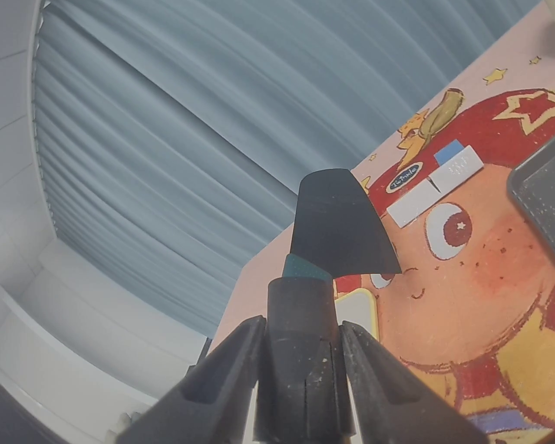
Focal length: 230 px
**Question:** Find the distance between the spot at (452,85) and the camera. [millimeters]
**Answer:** 287 millimeters.

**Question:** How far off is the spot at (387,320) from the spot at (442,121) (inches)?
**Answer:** 11.8 inches.

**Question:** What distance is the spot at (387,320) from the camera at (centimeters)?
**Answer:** 19.0 centimeters.

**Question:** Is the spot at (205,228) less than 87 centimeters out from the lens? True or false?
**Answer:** False.

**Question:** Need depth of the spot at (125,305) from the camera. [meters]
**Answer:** 2.887 meters.

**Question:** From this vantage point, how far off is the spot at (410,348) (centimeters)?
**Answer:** 15.2 centimeters.

